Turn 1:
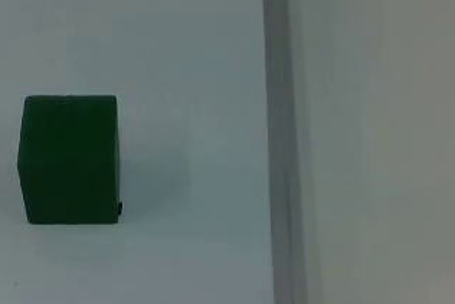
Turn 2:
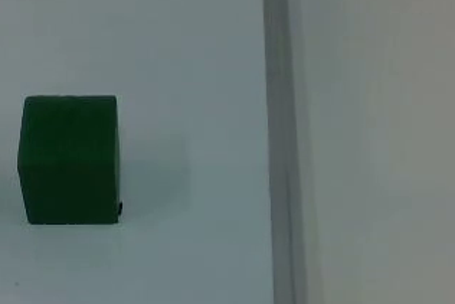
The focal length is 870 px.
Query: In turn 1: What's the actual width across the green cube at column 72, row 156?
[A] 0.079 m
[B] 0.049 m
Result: [B]
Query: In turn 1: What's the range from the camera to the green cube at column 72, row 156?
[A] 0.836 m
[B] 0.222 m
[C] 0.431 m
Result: [C]
